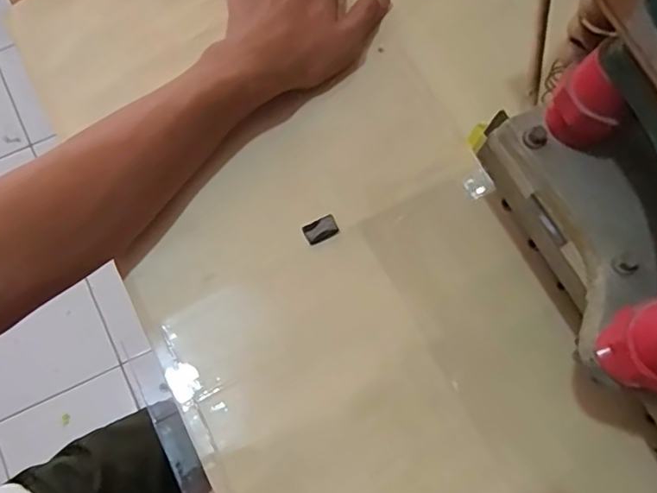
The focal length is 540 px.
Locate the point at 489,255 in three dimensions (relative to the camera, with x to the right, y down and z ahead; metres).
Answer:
(0.106, 0.008, 0.388)

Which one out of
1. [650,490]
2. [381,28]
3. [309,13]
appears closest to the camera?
[650,490]

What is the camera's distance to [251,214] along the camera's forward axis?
37.7 centimetres

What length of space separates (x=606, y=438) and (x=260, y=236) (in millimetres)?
253

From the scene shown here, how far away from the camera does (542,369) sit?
14.32 inches

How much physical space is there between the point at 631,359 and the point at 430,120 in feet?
0.777

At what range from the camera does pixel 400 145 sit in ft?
1.364

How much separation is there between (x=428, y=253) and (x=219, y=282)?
145 millimetres

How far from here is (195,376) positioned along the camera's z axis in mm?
346

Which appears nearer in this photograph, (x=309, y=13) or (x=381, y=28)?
(x=309, y=13)

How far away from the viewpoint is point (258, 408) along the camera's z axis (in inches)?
13.81

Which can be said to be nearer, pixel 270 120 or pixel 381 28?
pixel 270 120

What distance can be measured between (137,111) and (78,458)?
43.0cm

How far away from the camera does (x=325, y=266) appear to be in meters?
0.375

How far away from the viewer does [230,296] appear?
0.362 metres

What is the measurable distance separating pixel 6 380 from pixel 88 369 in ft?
0.613

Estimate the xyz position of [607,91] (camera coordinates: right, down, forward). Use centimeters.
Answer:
(12.8, -7.0, 28.6)

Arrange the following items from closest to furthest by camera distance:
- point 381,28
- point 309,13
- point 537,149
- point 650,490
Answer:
point 537,149
point 650,490
point 309,13
point 381,28

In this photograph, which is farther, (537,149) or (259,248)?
(259,248)

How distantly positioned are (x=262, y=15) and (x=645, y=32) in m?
0.243

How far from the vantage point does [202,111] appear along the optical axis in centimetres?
36.0

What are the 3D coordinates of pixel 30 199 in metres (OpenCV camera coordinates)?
(-0.177, -0.029, 0.301)

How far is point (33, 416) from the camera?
111.3cm
